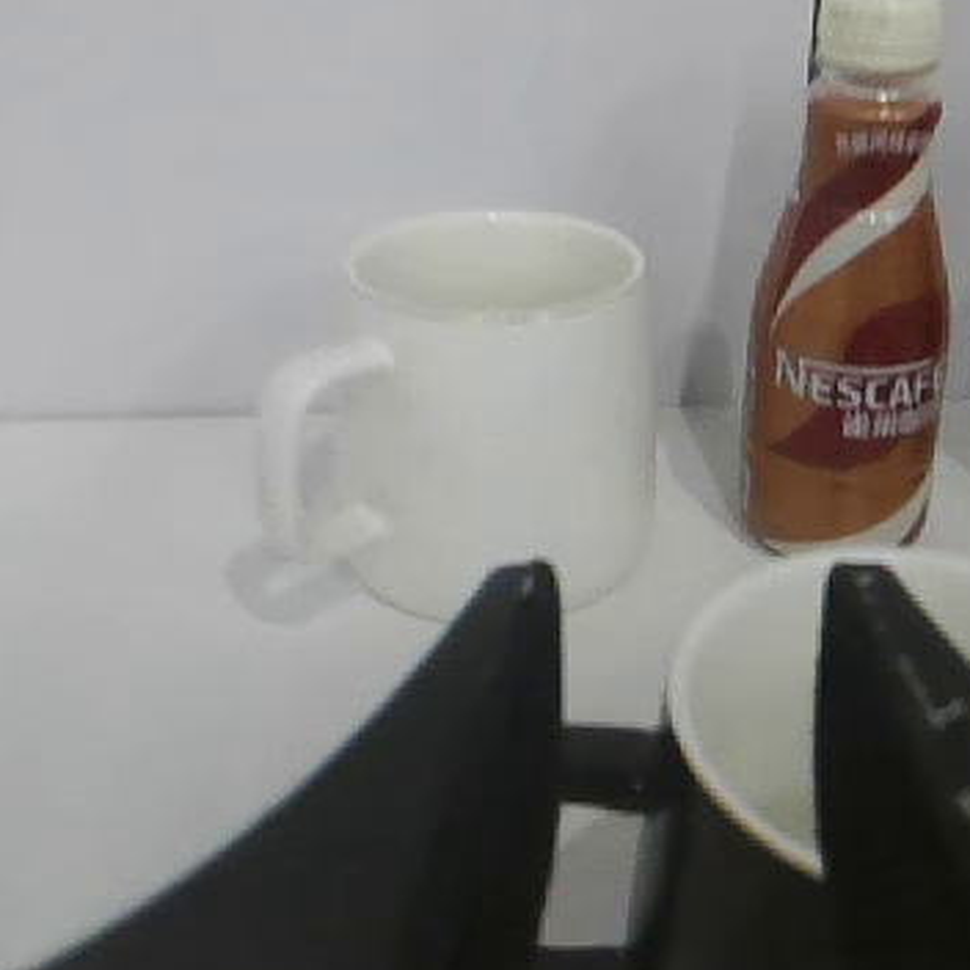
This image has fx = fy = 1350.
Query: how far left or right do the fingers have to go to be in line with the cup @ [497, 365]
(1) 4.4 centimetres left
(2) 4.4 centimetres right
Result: 1
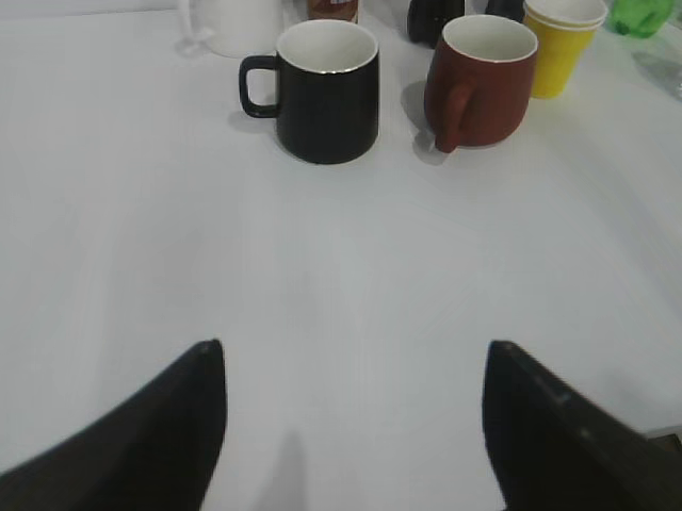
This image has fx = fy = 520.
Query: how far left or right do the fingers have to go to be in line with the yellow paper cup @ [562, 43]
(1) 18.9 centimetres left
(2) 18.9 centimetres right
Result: 2
